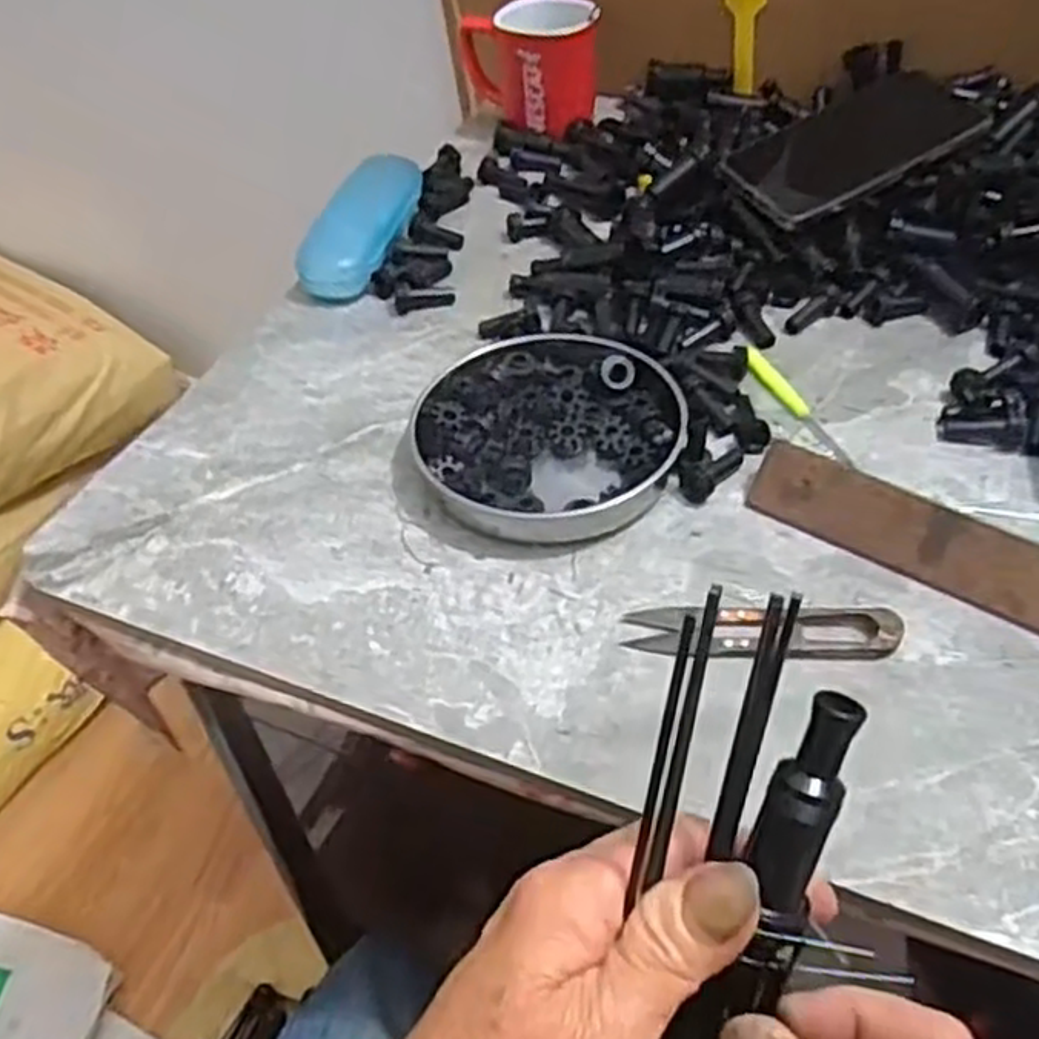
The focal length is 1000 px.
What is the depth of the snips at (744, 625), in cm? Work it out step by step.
Edges: (625, 625), (904, 625)
Actual size ~ 12.3 cm
Apparent size = 904 - 625 = 279 px
Distance = focal length * actual size / apparent size = 1000 * 12.3 / 279 = 44.1 cm
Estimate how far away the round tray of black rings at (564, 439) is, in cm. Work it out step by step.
Edges: (407, 437), (688, 437)
Actual size ~ 14.7 cm
Apparent size = 688 - 407 = 281 px
Distance = focal length * actual size / apparent size = 1000 * 14.7 / 281 = 52.3 cm
